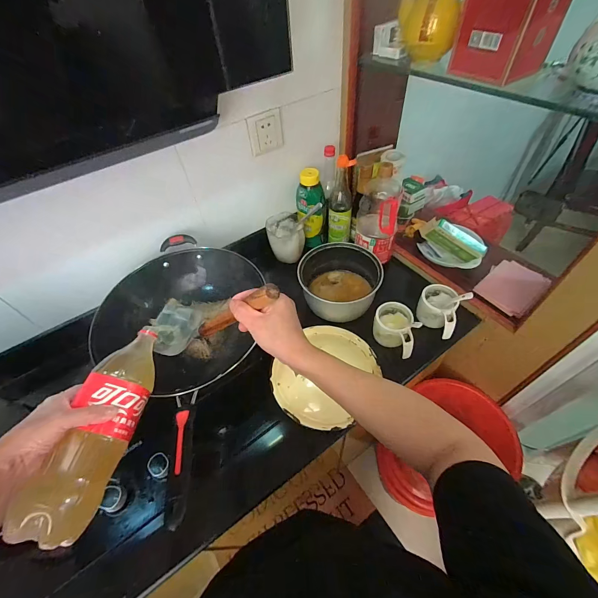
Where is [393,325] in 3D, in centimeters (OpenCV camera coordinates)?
(22.8, 6.5, 71.2)

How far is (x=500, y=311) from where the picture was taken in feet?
2.338

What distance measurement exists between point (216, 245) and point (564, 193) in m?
1.684

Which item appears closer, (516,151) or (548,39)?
(548,39)

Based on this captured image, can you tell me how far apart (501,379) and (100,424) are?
892 millimetres

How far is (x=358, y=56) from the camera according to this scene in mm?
680

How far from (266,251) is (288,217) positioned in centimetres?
14.1

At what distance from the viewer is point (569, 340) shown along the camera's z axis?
1.906 feet

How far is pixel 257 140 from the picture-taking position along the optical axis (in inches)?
27.28

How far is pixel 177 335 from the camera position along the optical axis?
574 millimetres

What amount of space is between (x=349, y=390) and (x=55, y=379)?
0.784 metres

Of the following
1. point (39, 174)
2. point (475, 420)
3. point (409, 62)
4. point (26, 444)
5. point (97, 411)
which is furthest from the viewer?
point (475, 420)

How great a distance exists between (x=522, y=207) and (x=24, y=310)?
216.9 centimetres

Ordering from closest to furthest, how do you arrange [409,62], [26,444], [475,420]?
1. [26,444]
2. [409,62]
3. [475,420]

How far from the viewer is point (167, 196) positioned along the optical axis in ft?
2.235

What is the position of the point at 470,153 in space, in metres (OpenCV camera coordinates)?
(0.994, -0.846, 1.717)

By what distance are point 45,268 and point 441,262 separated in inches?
38.37

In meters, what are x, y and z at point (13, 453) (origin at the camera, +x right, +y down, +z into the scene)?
(-0.312, 0.169, 0.323)

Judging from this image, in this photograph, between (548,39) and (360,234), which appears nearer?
(548,39)

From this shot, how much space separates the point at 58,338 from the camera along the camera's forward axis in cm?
74.7

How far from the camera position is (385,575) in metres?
0.321

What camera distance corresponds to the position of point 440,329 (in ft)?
2.246
